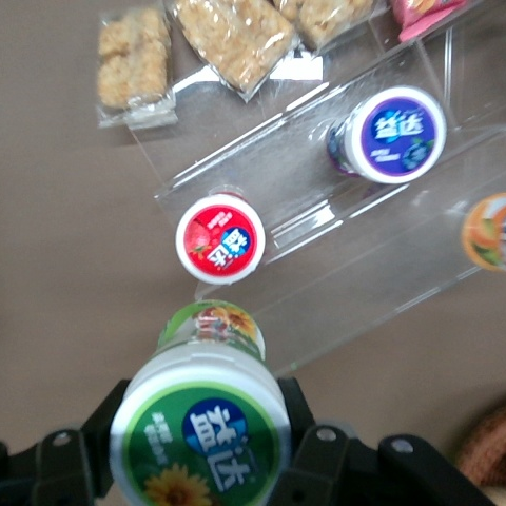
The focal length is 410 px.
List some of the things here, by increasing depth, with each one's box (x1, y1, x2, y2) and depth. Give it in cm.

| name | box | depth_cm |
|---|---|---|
| wrapped rice cracker snack | [171, 0, 298, 102] | 34.4 |
| wrapped rice cracker snack | [97, 6, 176, 129] | 34.5 |

